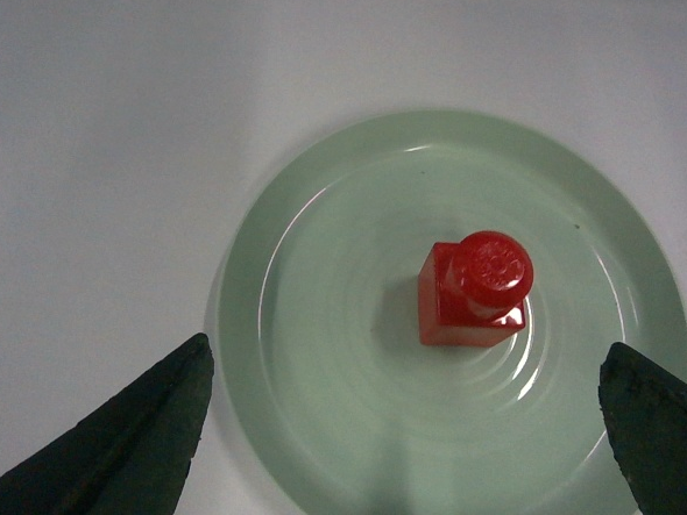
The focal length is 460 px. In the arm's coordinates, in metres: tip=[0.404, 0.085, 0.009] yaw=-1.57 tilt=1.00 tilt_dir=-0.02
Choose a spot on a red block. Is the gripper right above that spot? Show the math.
Red block: pixel (473, 292)
Going straight down, the gripper lands at: (381, 405)
Gap right in the picture ≈ 0.025 m
Gap up in the picture ≈ 0.028 m
Picture right, in the arm's axes = (cos(yaw), sin(yaw)) = (cos(-1.57), sin(-1.57)) = (0.001, -1.000)
Picture up, in the arm's axes = (-sin(yaw), cos(yaw)) = (1.000, 0.001)
Move = gap right × picture right + gap up × picture up = 0.025 × (0.001, -1.000) + 0.028 × (1.000, 0.001) = (0.028, -0.025) m
Goal = tip + move = (0.404, 0.085) + (0.028, -0.025) = (0.432, 0.060) m
Length of the move = √(0.028² + (-0.025)²) = 0.038 m
Lined up (within 0.02 m)? 0.038 ≥ 0.02, so no
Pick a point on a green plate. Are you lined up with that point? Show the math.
Green plate: pixel (334, 421)
Going straight down, the gripper lands at: (381, 405)
Gap right in the picture ≈ -0.018 m
Gap up in the picture ≈ -0.006 m
Picture right, in the arm's axes = (cos(yaw), sin(yaw)) = (cos(-1.57), sin(-1.57)) = (0.001, -1.000)
Picture up, in the arm's axes = (-sin(yaw), cos(yaw)) = (1.000, 0.001)
Move = gap right × picture right + gap up × picture up = -0.018 × (0.001, -1.000) + (-0.006) × (1.000, 0.001) = (-0.006, 0.018) m
Goal = tip + move = (0.404, 0.085) + (-0.006, 0.018) = (0.398, 0.103) m
Length of the move = √((-0.006)² + 0.018²) = 0.019 m
Lined up (within 0.02 m)? 0.019 < 0.02, so yes
